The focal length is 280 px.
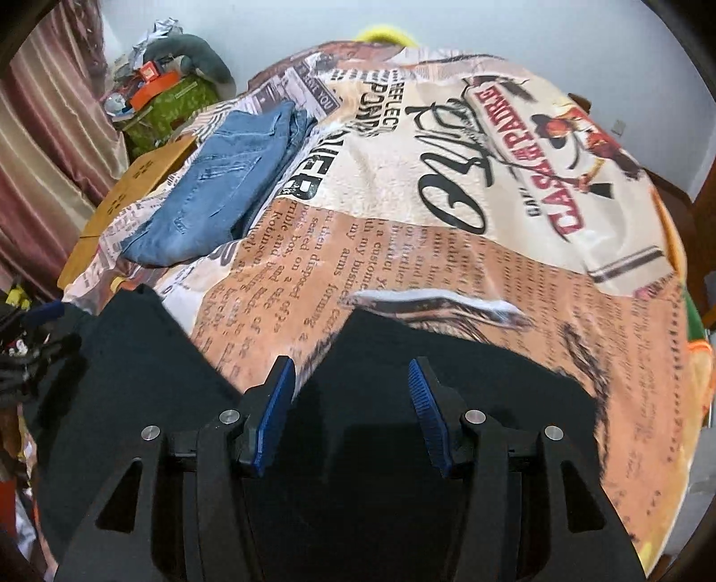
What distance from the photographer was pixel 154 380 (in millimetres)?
136

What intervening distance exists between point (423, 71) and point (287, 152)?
29.0cm

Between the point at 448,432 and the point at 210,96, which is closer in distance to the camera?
the point at 448,432

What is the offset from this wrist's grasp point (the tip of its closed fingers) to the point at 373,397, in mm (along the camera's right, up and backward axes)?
(11, -14, -2)

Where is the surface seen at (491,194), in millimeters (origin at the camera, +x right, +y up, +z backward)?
(114, 83, -191)

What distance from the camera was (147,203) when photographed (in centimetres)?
34.4

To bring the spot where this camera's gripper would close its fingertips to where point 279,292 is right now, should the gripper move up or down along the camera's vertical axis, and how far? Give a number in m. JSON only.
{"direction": "up", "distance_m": 0.040}

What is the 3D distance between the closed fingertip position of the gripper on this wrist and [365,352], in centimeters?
2.5

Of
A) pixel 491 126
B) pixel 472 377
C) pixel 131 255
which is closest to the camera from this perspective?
pixel 472 377

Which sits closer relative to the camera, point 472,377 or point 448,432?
point 448,432

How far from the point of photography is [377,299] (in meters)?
0.181

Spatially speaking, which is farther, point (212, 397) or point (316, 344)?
point (316, 344)

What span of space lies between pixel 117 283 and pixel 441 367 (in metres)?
0.404

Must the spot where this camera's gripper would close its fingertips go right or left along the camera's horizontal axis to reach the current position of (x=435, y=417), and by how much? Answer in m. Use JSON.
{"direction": "right", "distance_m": 0.025}

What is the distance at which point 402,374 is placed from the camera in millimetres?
138

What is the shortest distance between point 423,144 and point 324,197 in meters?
0.108

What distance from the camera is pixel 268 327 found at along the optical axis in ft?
0.564

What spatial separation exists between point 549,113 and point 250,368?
0.412 m

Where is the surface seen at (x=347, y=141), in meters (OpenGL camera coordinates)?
(-0.003, 0.156, -0.247)

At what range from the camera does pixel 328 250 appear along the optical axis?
20.4cm

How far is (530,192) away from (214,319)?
27.8cm

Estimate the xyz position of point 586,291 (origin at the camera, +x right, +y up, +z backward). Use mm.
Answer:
(179, 4, -153)

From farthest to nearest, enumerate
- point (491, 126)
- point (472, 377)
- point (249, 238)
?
point (491, 126), point (249, 238), point (472, 377)

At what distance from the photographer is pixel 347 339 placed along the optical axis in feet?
0.525

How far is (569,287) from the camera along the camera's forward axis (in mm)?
157

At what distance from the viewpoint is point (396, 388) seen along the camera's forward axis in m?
0.132

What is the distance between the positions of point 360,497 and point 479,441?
7.0 centimetres
